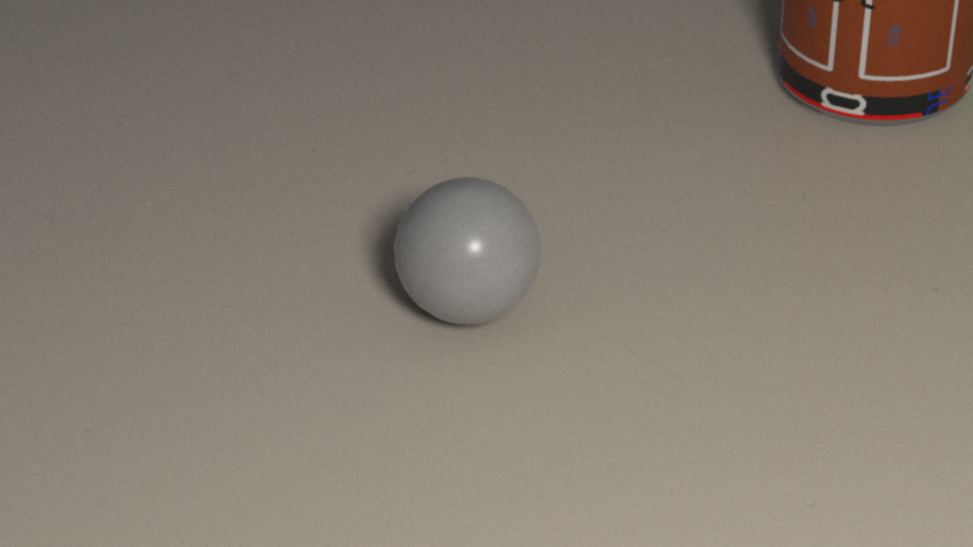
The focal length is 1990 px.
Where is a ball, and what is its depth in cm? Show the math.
Location: (467, 251)
Endpoints: (467, 177), (467, 324)
Size in the image = 324 - 177 = 147 px
Physical size ≈ 4.2 cm
Distance from the camera = focal length · physical size / size in the image = 1990 · 4.2 / 147 = 56.9 cm
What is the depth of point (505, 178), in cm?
64.8
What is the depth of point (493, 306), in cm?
56.7
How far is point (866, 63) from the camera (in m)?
0.65
